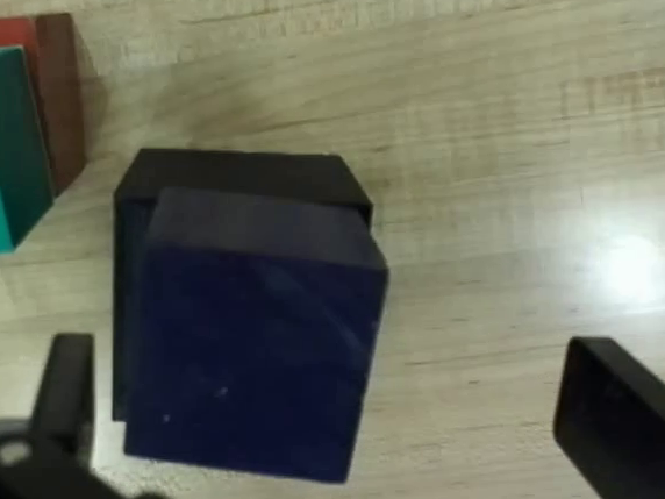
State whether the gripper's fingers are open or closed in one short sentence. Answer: The gripper's fingers are open, spread wide apart.
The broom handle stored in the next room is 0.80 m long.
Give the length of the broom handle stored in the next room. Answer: 0.80 m
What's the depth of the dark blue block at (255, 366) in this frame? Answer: Around 172 millimeters
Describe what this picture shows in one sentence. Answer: A dark blue block sits on top of a black block-like object on a light wooden surface, with green, red and brown blocks at the upper left and dark gripper parts at the lower edges.
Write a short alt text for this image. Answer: Gripper above colored blocks on wood
